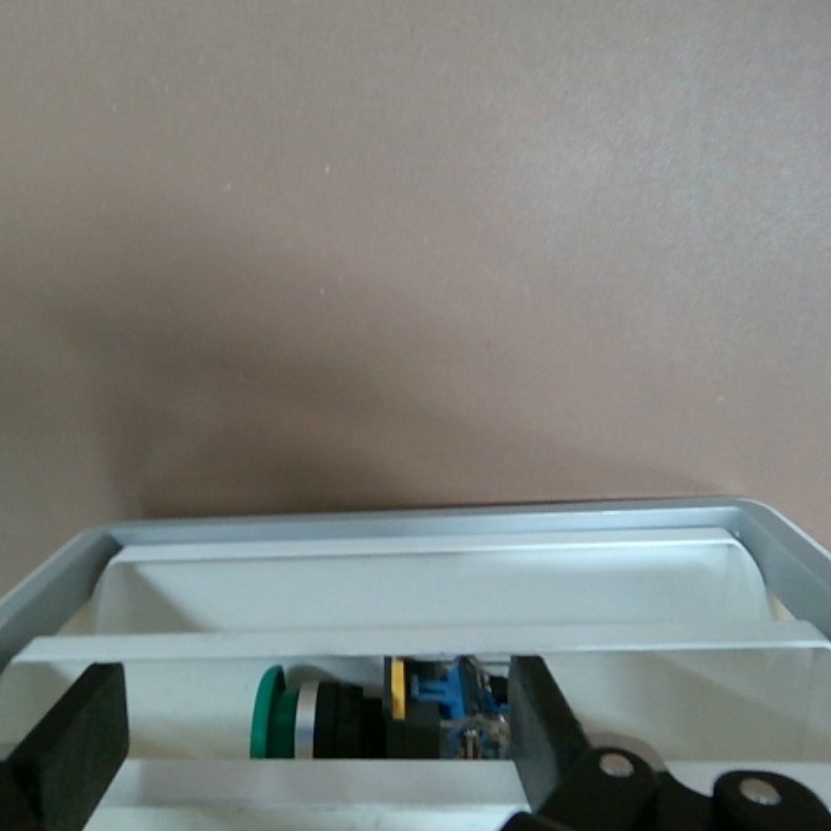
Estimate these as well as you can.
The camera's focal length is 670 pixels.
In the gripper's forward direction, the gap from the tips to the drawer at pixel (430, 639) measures 3.5 cm.
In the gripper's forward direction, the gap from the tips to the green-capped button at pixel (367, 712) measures 2.0 cm.
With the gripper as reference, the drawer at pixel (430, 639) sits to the right.
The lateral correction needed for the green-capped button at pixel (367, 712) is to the right.
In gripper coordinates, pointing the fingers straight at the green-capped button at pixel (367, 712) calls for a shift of 1.1 cm right and 2.0 cm down.
